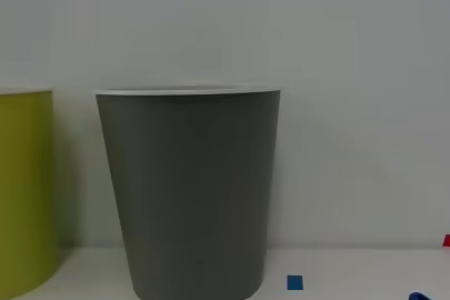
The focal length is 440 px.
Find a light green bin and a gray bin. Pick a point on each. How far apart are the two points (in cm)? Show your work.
Light green bin: pixel (16, 195), depth ≈ 46.2 cm
Gray bin: pixel (192, 200), depth ≈ 41.5 cm
Difference across the image ≈ 19.5 cm
Depth difference = 46.2 − 41.5 = 4.7 cm
Straight-line distance = √(difference across the image² + depth difference²) = √(19.5² + 4.7²) = 20.1 cm
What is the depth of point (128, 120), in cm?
39.5
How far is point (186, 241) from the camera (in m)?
0.430
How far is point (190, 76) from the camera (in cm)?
56.3
